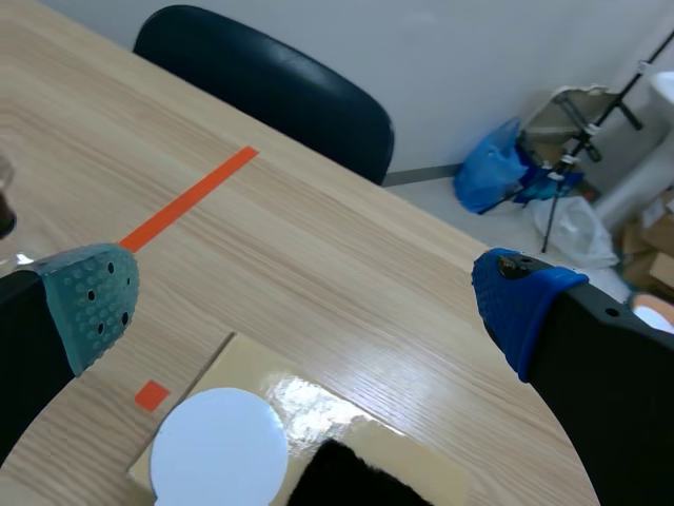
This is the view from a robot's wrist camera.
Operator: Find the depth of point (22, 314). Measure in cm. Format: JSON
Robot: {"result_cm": 7.4}
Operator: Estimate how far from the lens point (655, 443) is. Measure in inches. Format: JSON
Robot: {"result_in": 2.5}
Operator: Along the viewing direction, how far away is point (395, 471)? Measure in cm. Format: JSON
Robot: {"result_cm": 23.4}
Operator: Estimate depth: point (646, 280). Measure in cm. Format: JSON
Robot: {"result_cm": 173.5}
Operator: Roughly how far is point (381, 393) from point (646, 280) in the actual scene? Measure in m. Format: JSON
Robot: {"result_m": 1.850}
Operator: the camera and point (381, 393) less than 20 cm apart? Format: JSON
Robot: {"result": false}
